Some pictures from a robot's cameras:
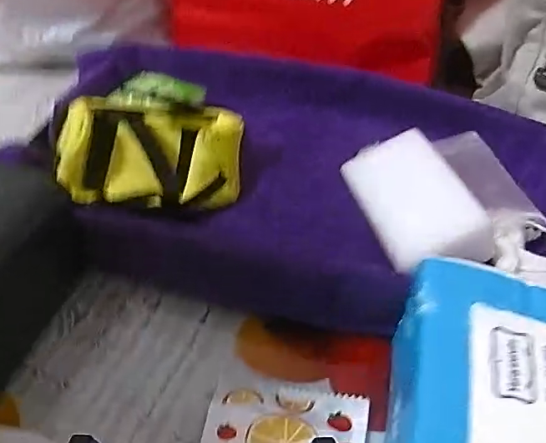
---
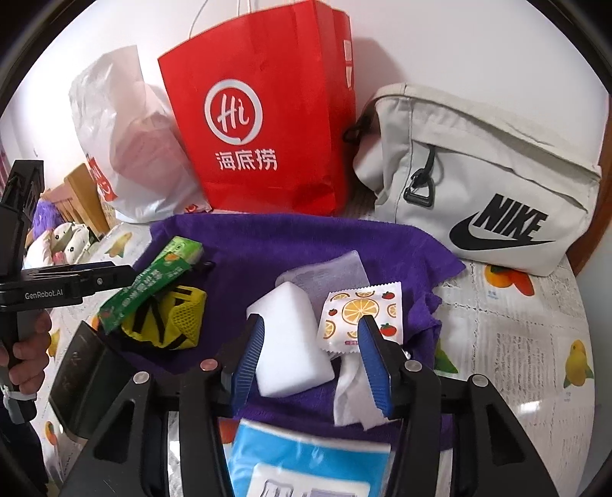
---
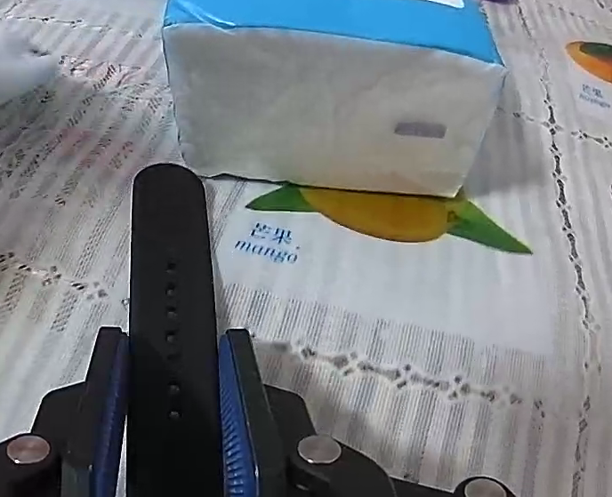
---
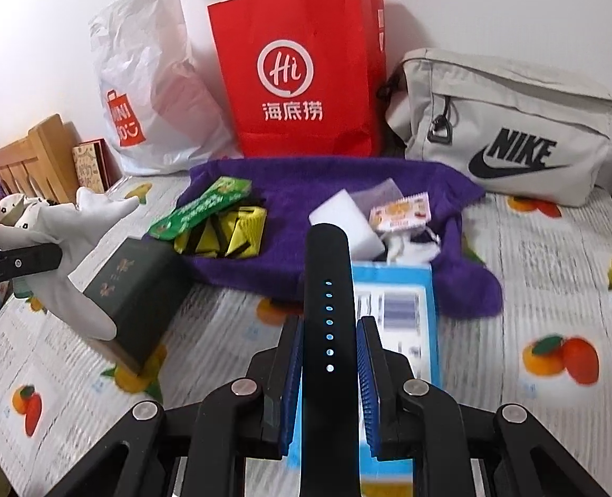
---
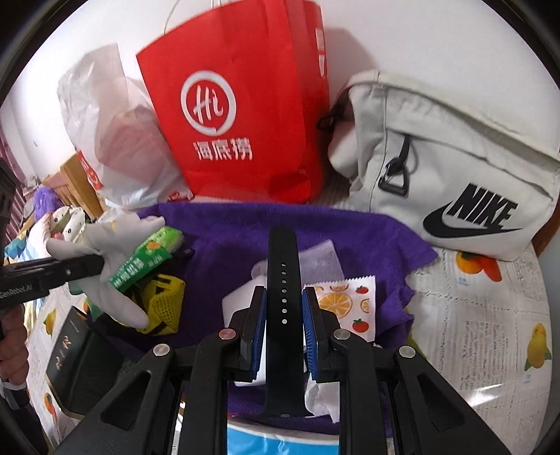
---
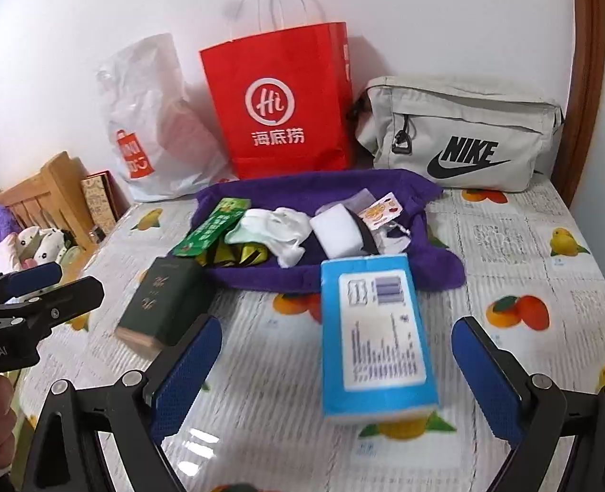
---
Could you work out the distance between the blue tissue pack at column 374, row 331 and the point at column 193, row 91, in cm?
62.0
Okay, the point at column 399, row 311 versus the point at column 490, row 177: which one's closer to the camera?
point at column 399, row 311
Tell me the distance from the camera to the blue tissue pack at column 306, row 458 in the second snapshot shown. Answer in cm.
9.3
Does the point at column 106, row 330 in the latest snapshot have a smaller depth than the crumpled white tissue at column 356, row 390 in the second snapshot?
No
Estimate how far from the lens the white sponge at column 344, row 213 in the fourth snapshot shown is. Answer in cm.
31.7
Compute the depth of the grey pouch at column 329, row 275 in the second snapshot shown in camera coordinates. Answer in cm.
22.6
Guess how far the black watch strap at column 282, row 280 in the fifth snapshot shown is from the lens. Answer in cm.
13.0
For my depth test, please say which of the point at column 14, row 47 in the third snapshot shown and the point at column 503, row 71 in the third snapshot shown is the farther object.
point at column 14, row 47 in the third snapshot shown
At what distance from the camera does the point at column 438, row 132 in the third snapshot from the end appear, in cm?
37.9
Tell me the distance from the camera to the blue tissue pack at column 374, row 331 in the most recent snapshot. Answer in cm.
23.3
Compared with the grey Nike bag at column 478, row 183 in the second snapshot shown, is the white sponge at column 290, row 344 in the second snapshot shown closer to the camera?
Yes
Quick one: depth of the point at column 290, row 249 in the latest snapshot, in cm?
35.6
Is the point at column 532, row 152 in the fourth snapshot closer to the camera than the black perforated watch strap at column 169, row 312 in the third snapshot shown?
No
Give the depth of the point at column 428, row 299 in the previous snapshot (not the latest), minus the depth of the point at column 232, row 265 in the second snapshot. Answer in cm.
-8.7
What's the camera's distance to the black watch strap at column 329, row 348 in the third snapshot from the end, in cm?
11.4
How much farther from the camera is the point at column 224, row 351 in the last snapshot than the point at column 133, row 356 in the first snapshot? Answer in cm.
9.8
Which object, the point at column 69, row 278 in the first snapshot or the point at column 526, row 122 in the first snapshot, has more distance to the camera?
point at column 526, row 122 in the first snapshot
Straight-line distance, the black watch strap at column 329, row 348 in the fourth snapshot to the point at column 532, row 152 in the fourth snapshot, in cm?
38.0
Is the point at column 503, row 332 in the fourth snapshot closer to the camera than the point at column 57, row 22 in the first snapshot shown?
Yes
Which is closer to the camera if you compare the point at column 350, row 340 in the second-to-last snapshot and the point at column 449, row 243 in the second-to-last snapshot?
point at column 350, row 340 in the second-to-last snapshot
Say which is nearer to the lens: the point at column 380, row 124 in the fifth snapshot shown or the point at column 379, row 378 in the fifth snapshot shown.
point at column 379, row 378 in the fifth snapshot shown
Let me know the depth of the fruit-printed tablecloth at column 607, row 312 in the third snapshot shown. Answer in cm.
15.4
